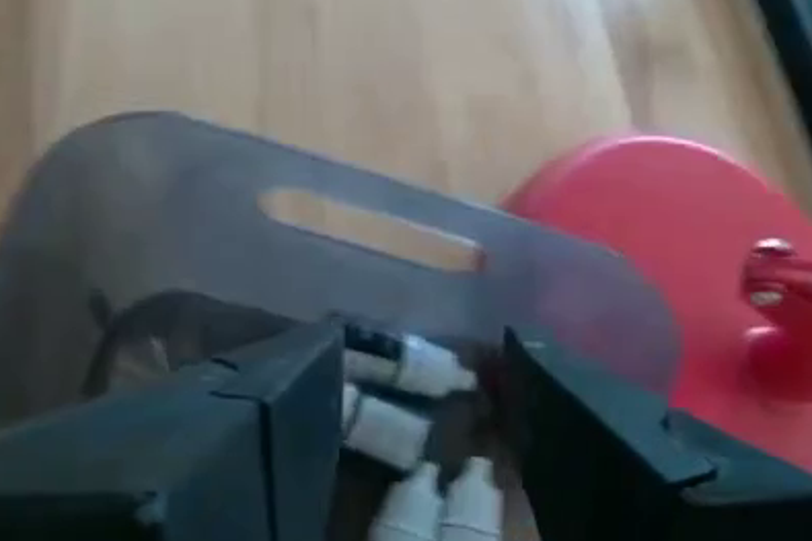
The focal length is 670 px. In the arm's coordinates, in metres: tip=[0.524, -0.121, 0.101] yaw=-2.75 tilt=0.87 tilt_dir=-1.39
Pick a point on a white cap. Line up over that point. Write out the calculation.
White cap: pixel (403, 531)
Where the gripper would land: (320, 455)
Offset right in the picture ≈ 0.019 m
Offset up in the picture ≈ -0.022 m
Picture right, in the arm's axes = (cos(yaw), sin(yaw)) = (cos(-2.75), sin(-2.75)) = (-0.924, -0.382)
Picture up, in the arm's axes = (-sin(yaw), cos(yaw)) = (0.382, -0.924)
Move = offset right × picture right + offset up × picture up = 0.019 × (-0.924, -0.382) + (-0.022) × (0.382, -0.924) = (-0.026, 0.013) m
Goal = tip + move = (0.524, -0.121) + (-0.026, 0.013) = (0.498, -0.108) m
Distance to move = √((-0.026)² + 0.013²) = 0.029 m
Lined up before moving (within 0.02 m)? 0.029 ≥ 0.02, so no
